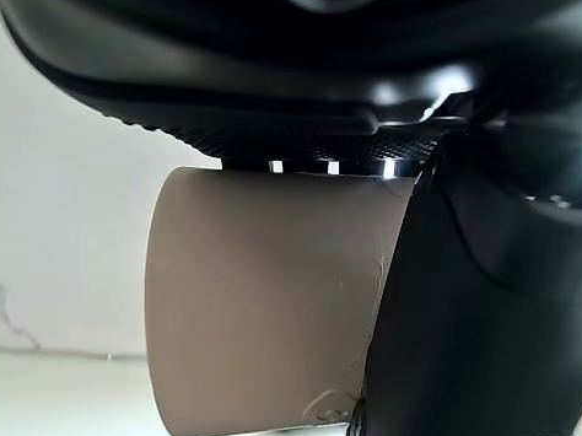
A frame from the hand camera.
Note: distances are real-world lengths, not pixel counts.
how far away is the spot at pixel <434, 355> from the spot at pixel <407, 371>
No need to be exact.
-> 9 mm.
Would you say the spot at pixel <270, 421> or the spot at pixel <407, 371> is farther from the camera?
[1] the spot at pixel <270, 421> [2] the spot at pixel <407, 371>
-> 1
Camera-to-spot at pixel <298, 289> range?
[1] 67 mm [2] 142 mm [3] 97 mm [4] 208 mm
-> 3
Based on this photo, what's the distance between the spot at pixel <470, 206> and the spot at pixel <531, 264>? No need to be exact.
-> 13 mm.
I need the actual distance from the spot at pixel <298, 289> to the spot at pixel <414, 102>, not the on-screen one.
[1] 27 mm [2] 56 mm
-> 2
